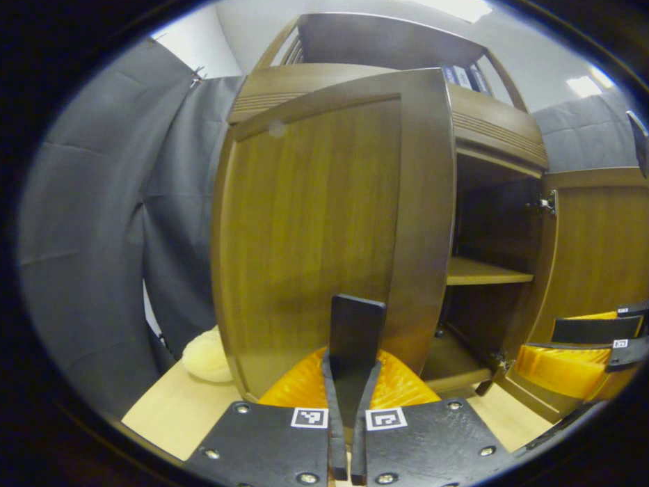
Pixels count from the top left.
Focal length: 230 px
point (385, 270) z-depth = 16cm.
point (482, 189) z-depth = 49cm.
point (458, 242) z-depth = 62cm.
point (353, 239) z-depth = 18cm.
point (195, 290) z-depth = 78cm.
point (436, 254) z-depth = 13cm.
